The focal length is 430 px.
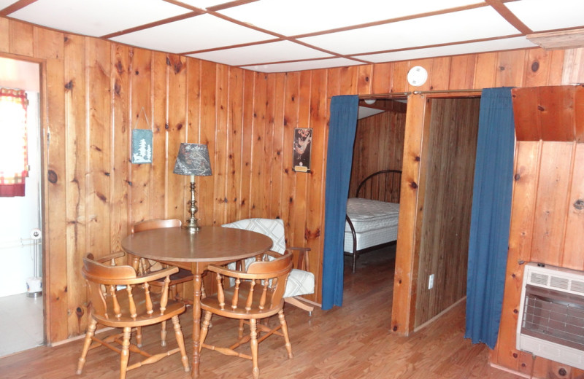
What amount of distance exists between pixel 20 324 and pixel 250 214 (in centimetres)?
211

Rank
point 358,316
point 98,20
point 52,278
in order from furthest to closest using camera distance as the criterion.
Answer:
point 358,316 > point 52,278 > point 98,20

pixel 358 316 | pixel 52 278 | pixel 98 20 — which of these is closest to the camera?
pixel 98 20

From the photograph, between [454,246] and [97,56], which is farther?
[454,246]

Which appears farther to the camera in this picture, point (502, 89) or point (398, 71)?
point (398, 71)

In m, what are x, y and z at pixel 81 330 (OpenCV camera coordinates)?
(-1.56, 1.05, 3.15)

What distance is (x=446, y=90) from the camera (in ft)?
10.1

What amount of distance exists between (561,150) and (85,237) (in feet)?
10.7

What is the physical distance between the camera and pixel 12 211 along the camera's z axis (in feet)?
12.5

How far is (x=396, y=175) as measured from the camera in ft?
23.1

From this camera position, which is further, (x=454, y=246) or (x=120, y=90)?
(x=454, y=246)

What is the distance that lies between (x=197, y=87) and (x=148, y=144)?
0.68 m

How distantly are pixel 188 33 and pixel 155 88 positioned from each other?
0.84 m

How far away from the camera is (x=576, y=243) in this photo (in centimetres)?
265

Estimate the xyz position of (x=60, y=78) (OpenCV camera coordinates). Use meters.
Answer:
(-1.56, -0.75, 2.86)

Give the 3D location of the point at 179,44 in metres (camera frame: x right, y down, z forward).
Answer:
(-0.79, -1.03, 3.00)

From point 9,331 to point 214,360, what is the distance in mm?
1588

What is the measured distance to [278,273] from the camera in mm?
2648

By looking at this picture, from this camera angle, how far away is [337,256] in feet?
12.5

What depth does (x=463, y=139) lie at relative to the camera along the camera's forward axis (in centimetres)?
403

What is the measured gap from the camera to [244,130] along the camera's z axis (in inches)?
162

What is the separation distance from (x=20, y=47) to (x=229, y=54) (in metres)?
1.38

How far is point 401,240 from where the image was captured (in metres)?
3.43
